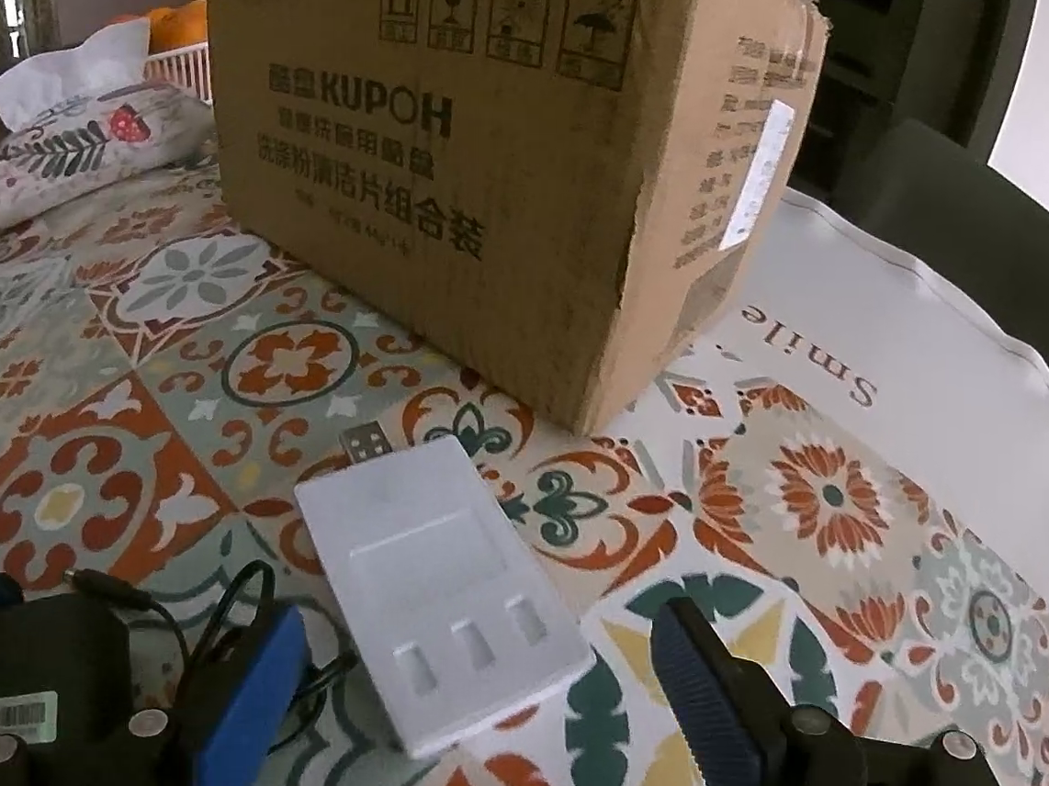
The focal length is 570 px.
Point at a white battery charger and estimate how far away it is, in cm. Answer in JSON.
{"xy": [448, 597], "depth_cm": 12.8}
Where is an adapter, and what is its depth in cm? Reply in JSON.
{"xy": [28, 680], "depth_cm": 8.9}
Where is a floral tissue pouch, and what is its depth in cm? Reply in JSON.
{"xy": [92, 147], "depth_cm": 28.7}
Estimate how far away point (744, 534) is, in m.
0.17
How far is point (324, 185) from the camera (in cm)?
19.2
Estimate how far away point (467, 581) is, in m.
0.13
